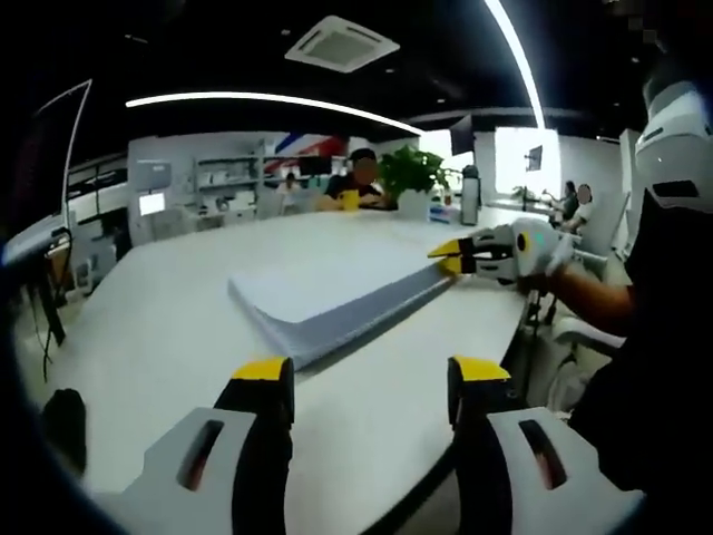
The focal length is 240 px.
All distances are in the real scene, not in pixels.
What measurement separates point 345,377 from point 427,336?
0.088 m

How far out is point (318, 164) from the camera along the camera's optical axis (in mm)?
3910

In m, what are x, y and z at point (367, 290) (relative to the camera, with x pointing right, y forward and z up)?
(0.000, 0.280, -0.034)

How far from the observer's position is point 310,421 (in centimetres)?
11.9

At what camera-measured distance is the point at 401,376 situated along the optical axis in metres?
0.160

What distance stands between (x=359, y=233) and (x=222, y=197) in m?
4.970

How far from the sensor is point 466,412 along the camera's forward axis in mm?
64

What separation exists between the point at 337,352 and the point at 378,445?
0.313 feet

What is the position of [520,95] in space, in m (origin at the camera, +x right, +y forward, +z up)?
(2.960, 2.942, 3.199)

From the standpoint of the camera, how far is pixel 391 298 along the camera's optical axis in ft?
0.775

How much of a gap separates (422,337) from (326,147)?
637.9 centimetres

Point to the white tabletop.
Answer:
(167, 334)

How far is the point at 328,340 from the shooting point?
18.2cm

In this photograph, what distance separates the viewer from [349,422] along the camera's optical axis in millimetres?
120

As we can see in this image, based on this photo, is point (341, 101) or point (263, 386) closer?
point (263, 386)

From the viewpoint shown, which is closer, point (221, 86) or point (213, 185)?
point (221, 86)

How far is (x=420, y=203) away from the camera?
3.062 feet

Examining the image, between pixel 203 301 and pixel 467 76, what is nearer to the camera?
pixel 203 301
